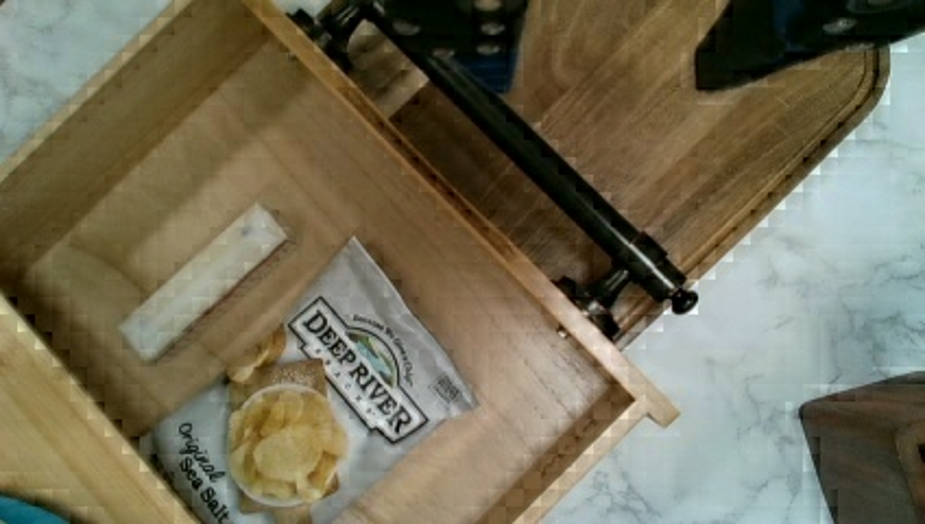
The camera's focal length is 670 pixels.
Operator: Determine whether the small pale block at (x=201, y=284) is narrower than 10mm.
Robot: no
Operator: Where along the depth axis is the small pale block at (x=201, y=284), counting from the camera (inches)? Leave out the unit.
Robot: 16.4
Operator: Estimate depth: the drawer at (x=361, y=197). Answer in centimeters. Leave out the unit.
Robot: 44.9
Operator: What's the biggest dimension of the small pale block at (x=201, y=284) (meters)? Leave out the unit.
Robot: 0.117
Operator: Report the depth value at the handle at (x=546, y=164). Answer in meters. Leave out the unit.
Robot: 0.386
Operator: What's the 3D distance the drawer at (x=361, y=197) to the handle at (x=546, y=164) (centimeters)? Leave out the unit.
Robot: 13.4
